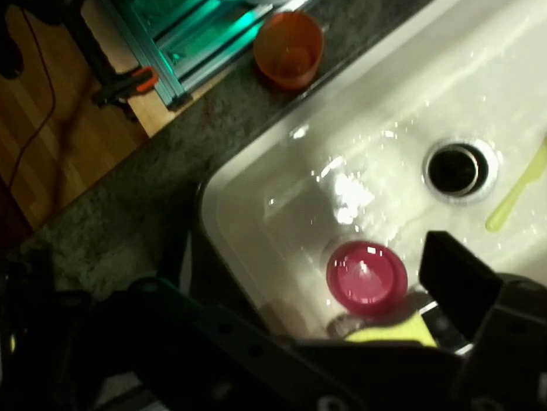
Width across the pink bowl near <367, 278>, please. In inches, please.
5.1 in.
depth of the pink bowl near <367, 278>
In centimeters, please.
72.7 cm.
